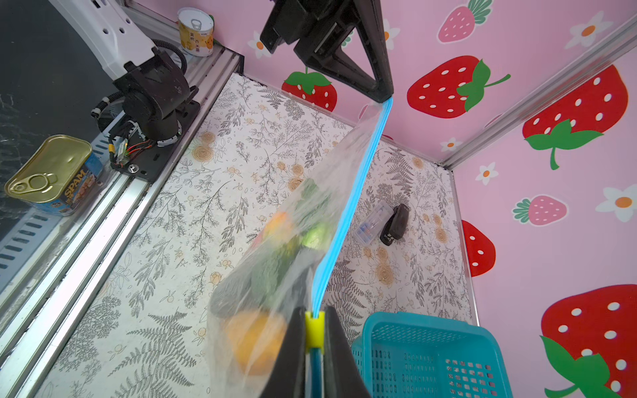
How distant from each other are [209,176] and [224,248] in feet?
0.46

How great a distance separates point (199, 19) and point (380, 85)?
0.56 metres

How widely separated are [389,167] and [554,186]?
1.143ft

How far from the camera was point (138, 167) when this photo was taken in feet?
1.29

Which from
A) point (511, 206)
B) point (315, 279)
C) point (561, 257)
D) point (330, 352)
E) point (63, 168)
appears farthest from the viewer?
point (511, 206)

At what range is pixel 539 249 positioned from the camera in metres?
0.48

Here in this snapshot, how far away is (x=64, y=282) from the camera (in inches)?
12.03

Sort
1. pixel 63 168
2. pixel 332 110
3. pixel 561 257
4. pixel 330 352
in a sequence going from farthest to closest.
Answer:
pixel 332 110 → pixel 561 257 → pixel 63 168 → pixel 330 352

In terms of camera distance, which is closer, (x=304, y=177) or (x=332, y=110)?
(x=304, y=177)

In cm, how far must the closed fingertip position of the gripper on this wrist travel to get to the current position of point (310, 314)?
0.8

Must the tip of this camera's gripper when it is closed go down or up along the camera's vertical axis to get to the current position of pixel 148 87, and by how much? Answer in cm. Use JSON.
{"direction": "up", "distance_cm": 19.2}

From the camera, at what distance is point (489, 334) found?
1.259 feet

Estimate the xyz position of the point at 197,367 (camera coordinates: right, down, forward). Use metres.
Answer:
(-0.167, 0.231, 0.316)

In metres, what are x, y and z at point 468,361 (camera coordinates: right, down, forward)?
(0.276, 0.283, 0.402)

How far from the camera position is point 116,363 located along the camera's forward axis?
0.29 meters

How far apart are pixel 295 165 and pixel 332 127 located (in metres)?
0.18

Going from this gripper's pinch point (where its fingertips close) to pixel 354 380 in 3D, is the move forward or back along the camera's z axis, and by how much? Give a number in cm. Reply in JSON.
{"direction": "back", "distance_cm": 3.5}

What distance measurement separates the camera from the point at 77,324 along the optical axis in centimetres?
29.8

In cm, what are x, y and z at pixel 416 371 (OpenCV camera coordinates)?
(19.1, 31.3, 41.9)

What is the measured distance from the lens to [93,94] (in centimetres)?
42.8

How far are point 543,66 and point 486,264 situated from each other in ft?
1.50

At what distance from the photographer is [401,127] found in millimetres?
711

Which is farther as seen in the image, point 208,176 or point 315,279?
point 208,176

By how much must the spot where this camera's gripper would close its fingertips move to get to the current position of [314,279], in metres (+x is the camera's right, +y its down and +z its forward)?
(0.001, -0.014, 0.007)

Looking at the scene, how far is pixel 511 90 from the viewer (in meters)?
0.57

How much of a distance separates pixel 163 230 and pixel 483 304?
0.71 metres
